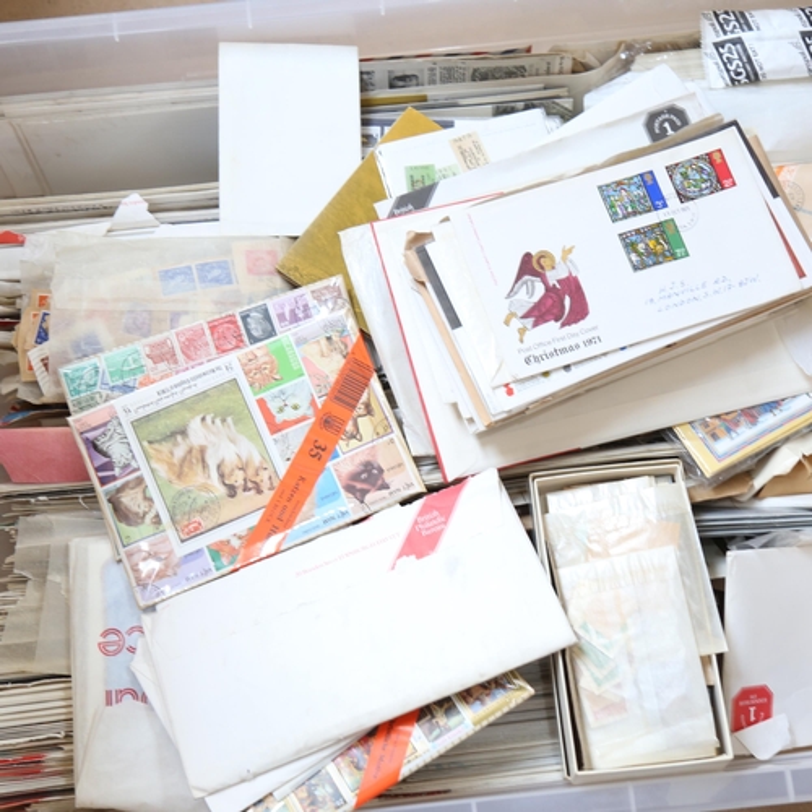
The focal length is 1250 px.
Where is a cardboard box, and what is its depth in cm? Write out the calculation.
Pixel: (562, 665)
Edges: (582, 470), (643, 775)
Span in pixels = √((643 - 582)² + (775 - 470)²) = 311 px
Real span ≈ 16.9 cm
Depth = focal length × real span / span in pixels = 1250 × 16.9 / 311 = 67.9 cm
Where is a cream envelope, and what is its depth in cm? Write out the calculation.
Pixel: (349, 632)
Edges: (168, 710), (535, 554)
Span in pixels = √((535 - 168)² + (710 - 554)²) = 399 px
Real span ≈ 21.7 cm
Depth = focal length × real span / span in pixels = 1250 × 21.7 / 399 = 68.0 cm
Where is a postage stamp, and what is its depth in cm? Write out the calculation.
Pixel: (207, 460)
Edges: (192, 385), (216, 539)
Span in pixels = √((216 - 192)² + (539 - 385)²) = 156 px
Real span ≈ 9.0 cm
Depth = focal length × real span / span in pixels = 1250 × 9.0 / 156 = 72.1 cm
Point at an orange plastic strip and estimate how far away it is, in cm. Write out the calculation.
Pixel: (312, 452)
Edges: (241, 565), (366, 346)
Span in pixels = √((366 - 241)² + (565 - 346)²) = 252 px
Real span ≈ 14.7 cm
Depth = focal length × real span / span in pixels = 1250 × 14.7 / 252 = 72.9 cm
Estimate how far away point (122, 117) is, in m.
0.784
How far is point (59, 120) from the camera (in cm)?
78.0
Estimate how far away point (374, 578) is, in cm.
68.8
